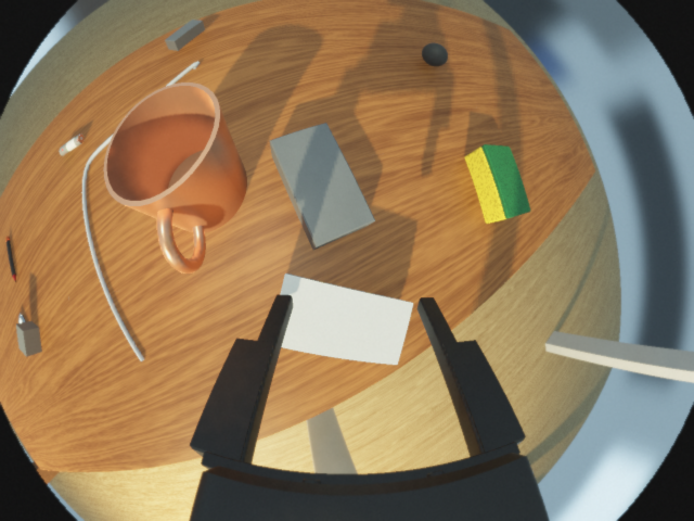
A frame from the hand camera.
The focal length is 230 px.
What is the depth value of the ball at x=434, y=54, in millimetres? Just the number.
220

How close are the fingertips to the block at x=320, y=185, distance-wise, in millimetres? Just the number.
93

Which way should the end effector shift to line up with the sponge at x=498, y=182, left or right?
right

Is the separation between the block at x=344, y=321 and the tool tip below 10 millimeters? (Y/N)
N

How far to go forward till I'm level with point x=461, y=71, in millimetres? Just the number.
249

In the camera on the hand, the ball at x=434, y=54 is how much up or down from the gripper center line, in millimetres? Just the number. Count up as positive.
258

how far left-right is the ball at x=434, y=54 relative to the hand
Answer in millimetres. Just the number. Count left as positive.
-117

